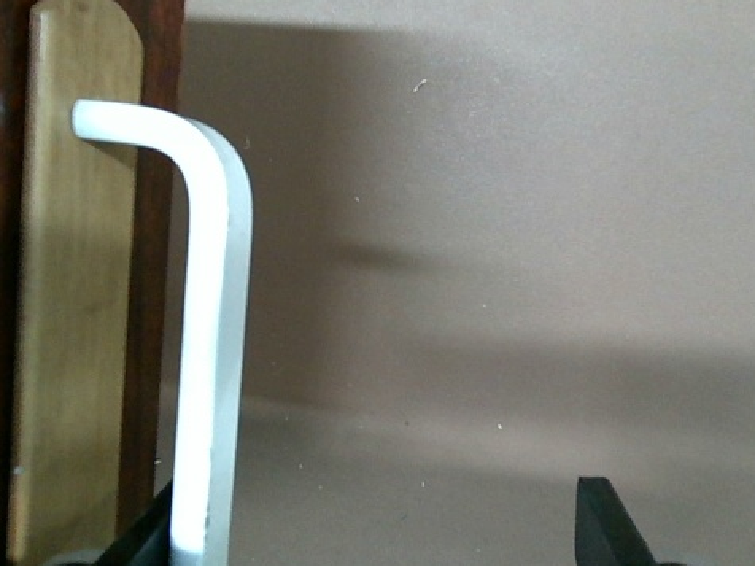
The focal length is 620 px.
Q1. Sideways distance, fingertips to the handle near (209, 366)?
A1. 3.0 centimetres to the left, more or less.

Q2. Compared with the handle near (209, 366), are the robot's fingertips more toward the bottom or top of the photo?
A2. The robot's fingertips are nearer the bottom of the photo than the handle near (209, 366).

